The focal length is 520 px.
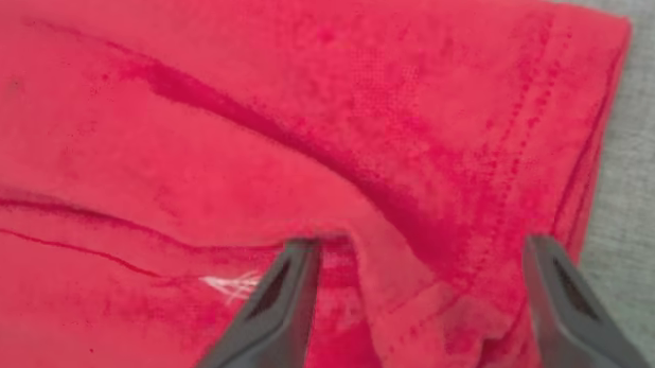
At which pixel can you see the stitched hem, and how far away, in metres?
[578,120], 0.120 metres

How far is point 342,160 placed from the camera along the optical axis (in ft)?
0.456

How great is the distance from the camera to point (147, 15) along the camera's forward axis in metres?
0.160

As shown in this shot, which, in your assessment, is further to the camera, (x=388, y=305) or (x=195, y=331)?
(x=195, y=331)

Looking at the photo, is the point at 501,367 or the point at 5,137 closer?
the point at 501,367

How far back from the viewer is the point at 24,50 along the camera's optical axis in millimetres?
175

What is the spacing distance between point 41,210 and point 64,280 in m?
0.023

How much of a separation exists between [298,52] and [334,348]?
0.262 ft

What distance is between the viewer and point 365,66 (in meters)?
0.140

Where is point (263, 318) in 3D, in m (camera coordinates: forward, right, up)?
(0.085, -0.010, -0.022)

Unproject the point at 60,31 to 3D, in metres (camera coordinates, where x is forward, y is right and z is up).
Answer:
(0.171, -0.078, 0.045)

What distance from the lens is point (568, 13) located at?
0.123m

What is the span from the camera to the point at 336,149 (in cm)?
14.0

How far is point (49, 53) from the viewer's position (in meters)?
0.172

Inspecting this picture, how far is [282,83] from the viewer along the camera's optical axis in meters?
0.147

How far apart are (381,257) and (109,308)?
0.083 m
